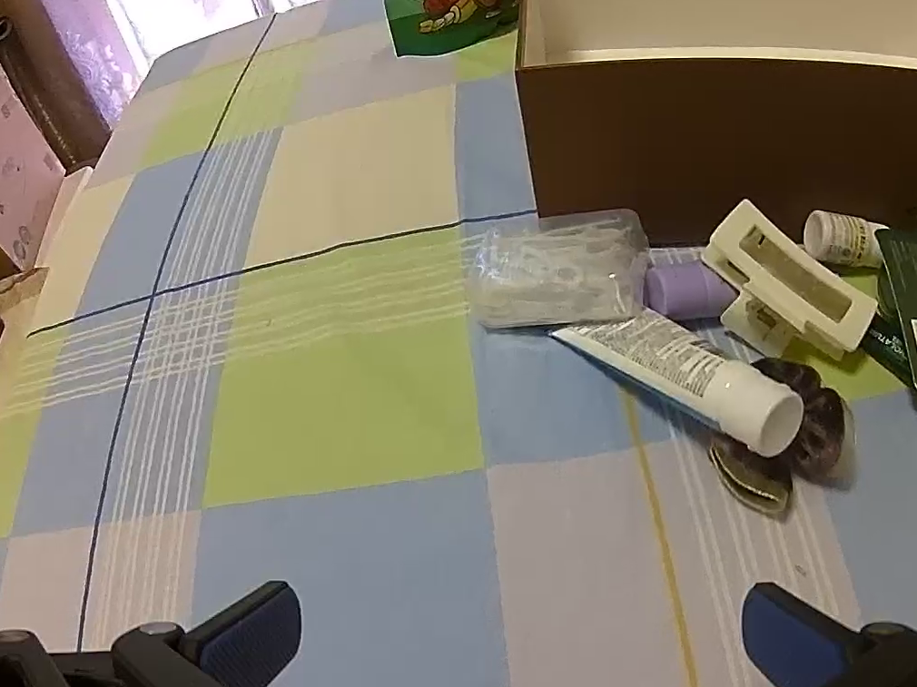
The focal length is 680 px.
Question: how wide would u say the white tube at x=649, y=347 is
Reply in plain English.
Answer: Around 0.028 meters across.

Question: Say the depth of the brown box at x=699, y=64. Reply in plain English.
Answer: Around 0.263 meters.

